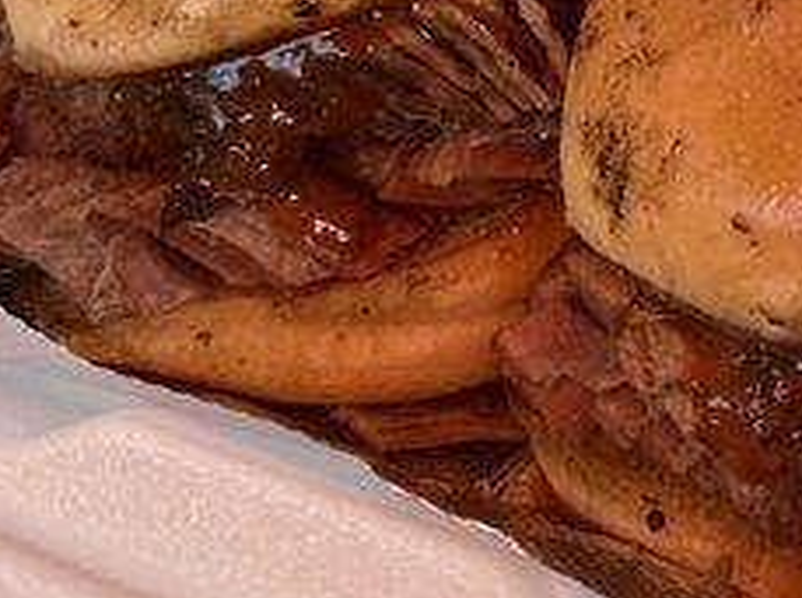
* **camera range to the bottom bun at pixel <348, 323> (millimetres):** 289
